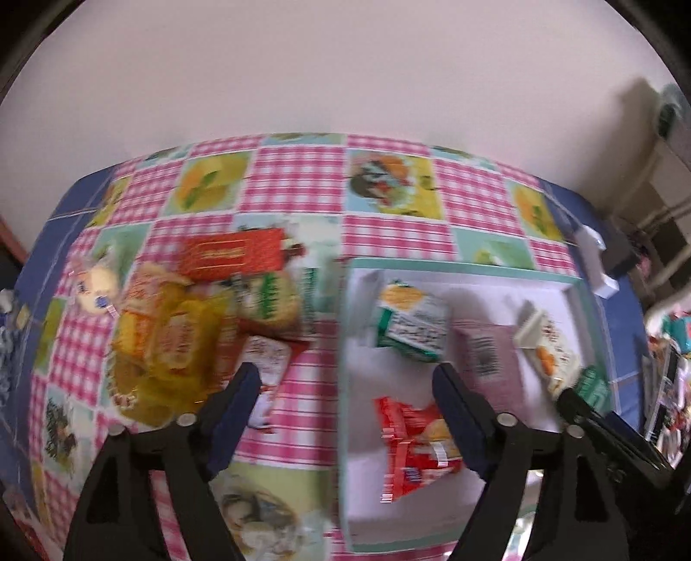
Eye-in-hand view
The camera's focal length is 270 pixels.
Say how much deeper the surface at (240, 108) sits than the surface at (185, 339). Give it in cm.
~13.9 cm
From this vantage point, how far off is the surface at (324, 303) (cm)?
~23.4 cm
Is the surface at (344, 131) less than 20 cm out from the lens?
no
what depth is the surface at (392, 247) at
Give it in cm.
~26.6 cm
